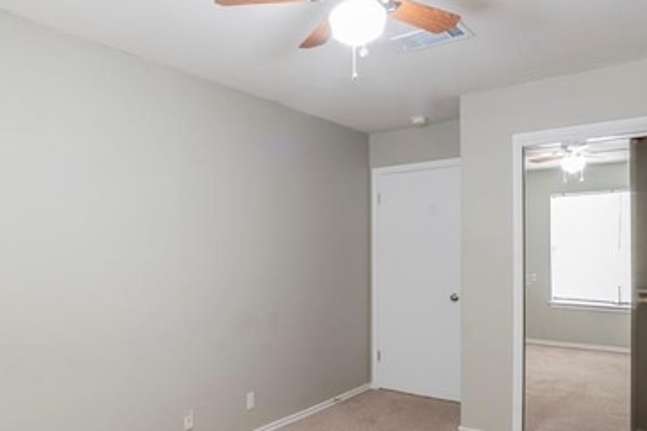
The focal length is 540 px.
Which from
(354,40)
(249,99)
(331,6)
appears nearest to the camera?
(354,40)

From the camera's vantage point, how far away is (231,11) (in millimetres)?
2600

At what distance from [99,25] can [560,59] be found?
9.12 feet

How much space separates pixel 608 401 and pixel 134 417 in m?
3.25

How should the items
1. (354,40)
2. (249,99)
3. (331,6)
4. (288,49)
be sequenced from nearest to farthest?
(354,40) < (331,6) < (288,49) < (249,99)

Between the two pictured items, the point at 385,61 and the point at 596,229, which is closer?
the point at 385,61

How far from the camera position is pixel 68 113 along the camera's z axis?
272 centimetres

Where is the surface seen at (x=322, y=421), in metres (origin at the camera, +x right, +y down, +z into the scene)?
(-0.03, 1.65, 4.33)

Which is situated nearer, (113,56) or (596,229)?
(113,56)

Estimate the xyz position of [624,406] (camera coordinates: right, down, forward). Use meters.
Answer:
(2.03, 1.32, 4.07)

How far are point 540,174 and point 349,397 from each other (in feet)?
8.21

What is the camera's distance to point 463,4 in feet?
8.94

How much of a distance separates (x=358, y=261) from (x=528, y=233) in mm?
1638

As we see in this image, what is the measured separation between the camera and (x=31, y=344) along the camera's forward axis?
2.49 meters

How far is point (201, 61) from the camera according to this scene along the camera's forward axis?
3277mm

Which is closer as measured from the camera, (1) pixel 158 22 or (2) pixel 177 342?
(1) pixel 158 22

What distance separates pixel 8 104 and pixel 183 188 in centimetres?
122

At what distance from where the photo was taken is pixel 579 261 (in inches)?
168

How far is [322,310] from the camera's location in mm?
4752

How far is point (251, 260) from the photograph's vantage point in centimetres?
396

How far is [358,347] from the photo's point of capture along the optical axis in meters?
5.26

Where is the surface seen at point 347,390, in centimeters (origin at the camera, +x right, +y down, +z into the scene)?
(19, 163, 507)

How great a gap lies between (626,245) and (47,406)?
12.9 feet
